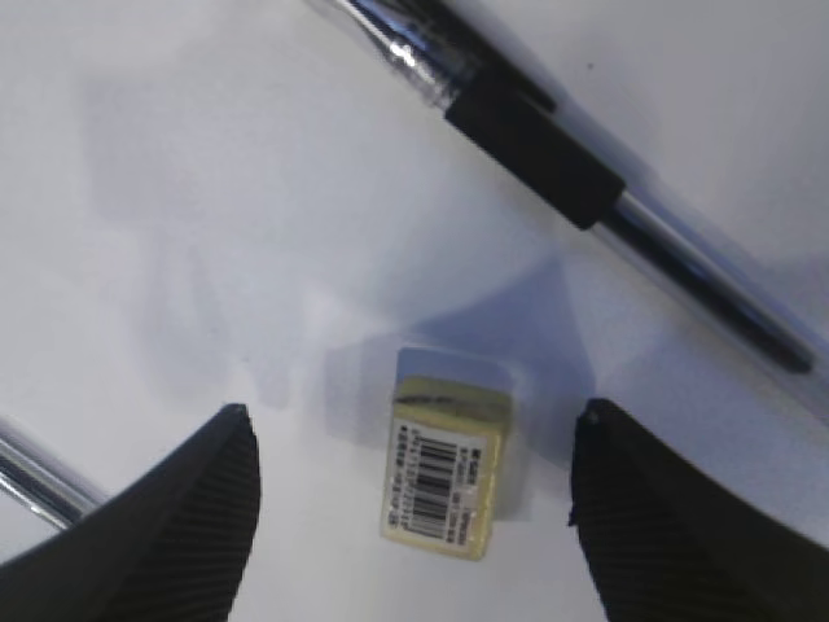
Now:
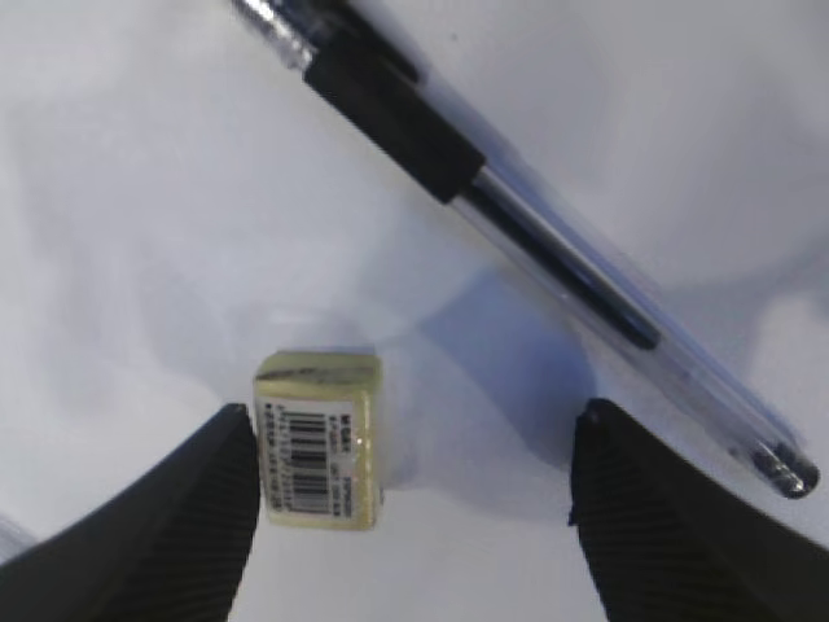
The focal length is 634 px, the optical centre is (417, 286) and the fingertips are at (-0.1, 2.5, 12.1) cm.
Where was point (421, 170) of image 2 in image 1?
[561, 200]
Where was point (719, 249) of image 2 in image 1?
out of view
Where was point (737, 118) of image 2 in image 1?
out of view
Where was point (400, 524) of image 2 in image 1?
[506, 555]
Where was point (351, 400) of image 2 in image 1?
[484, 437]
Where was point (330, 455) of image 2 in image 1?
[455, 484]
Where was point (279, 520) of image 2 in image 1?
[392, 536]
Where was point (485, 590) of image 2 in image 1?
out of view
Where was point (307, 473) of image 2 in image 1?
[429, 497]
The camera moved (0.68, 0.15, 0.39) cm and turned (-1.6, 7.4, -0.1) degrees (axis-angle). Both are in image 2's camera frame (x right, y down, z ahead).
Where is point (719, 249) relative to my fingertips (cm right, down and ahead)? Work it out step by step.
Same point in image 1: out of view, so can't triangulate
Estimated depth ≈ 11.0 cm
Right of the camera = (x − centre x) × depth ÷ focal length = (719 − 417) × 11.0 ÷ 634 = 5.2 cm
Down from the camera = (y − centre y) × depth ÷ focal length = (249 − 286) × 11.0 ÷ 634 = -0.6 cm
From the fingertips = (right, down, depth) − fingertips = (5.2, -0.6, 11.0) − (-0.1, 2.5, 12.1) = (5.3, -3.1, -1.1) cm
If I closed now, would that point be between the fingertips? no
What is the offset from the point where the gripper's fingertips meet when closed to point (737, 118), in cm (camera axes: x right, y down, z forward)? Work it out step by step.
Same point in image 1: out of view, so can't triangulate
Estimated depth ≈ 10.2 cm
Right of the camera = (x − centre x) × depth ÷ focal length = (737 − 417) × 10.2 ÷ 634 = 5.1 cm
Down from the camera = (y − centre y) × depth ÷ focal length = (118 − 286) × 10.2 ÷ 634 = -2.7 cm
From the fingertips = (right, down, depth) − fingertips = (5.1, -2.7, 10.2) − (-0.1, 2.5, 12.1) = (5.2, -5.2, -1.9) cm
If I closed now, would that point be between the fingertips? no
